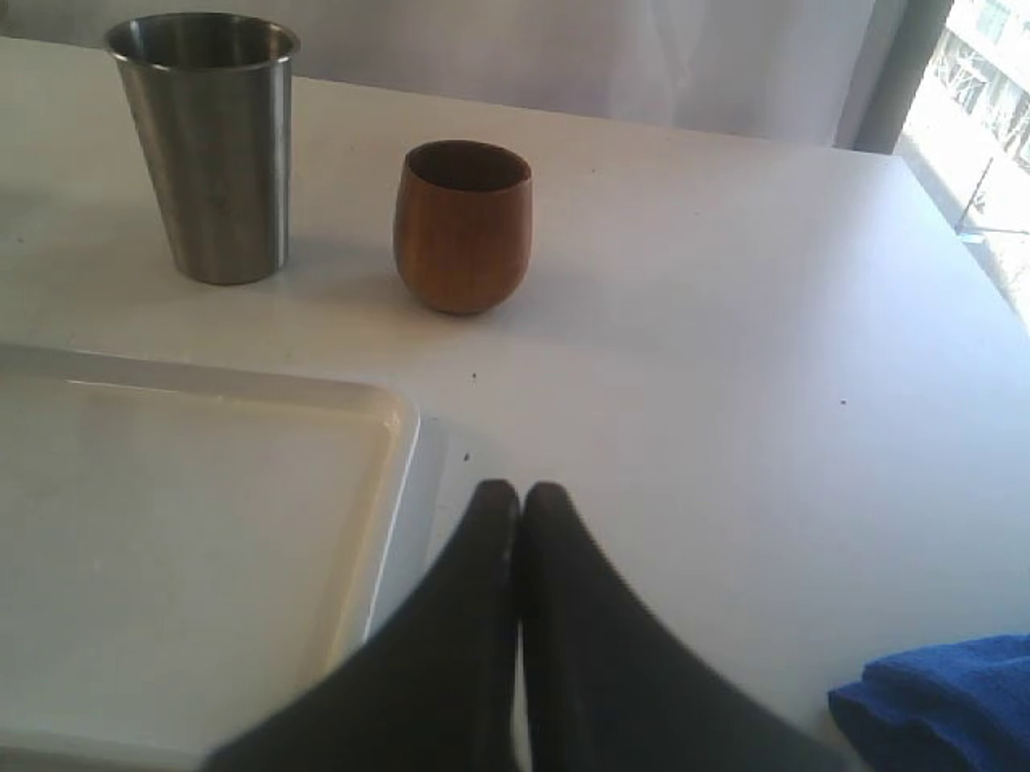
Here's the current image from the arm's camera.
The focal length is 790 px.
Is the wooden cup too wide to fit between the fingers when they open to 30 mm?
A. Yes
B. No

A

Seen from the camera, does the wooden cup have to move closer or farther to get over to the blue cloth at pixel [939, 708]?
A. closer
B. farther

A

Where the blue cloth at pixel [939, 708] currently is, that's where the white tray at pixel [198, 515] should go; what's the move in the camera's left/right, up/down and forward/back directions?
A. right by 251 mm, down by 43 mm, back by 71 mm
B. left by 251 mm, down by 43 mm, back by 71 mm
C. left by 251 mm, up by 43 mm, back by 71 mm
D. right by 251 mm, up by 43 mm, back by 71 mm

A

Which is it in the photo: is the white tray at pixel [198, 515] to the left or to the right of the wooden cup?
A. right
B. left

B

